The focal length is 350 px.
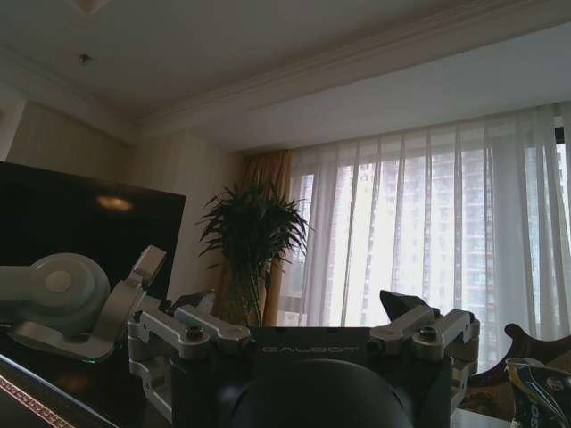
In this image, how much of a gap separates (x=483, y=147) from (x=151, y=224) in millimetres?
2341

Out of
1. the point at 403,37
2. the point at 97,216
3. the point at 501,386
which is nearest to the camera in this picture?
the point at 501,386

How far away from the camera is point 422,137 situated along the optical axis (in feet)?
8.533

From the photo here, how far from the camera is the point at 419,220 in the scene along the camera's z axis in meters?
2.442

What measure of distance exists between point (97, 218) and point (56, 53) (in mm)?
1204

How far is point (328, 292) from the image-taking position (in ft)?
8.804

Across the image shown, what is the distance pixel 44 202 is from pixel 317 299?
2032mm

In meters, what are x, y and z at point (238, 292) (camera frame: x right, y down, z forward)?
(-0.280, 0.488, 2.259)

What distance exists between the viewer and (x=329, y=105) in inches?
90.09

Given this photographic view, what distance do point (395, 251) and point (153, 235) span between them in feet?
5.602

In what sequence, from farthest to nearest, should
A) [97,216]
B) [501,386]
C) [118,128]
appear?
[118,128]
[97,216]
[501,386]

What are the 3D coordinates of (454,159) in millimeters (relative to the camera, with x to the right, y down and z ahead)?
(1200, -400, 2424)

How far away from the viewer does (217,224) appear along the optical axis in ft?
7.852

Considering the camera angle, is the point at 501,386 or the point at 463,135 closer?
the point at 501,386

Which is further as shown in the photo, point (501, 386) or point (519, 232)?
point (519, 232)

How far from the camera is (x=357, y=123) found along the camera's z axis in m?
2.491

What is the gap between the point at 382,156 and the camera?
274.8 centimetres

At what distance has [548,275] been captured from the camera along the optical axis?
195.7 centimetres

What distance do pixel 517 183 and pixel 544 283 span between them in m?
0.628

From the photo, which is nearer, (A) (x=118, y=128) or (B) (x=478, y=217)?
(B) (x=478, y=217)

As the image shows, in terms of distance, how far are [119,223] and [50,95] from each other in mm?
1255

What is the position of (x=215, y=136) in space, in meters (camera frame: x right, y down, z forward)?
(-0.557, -0.668, 2.927)

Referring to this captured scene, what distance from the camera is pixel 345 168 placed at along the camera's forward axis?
2909 millimetres
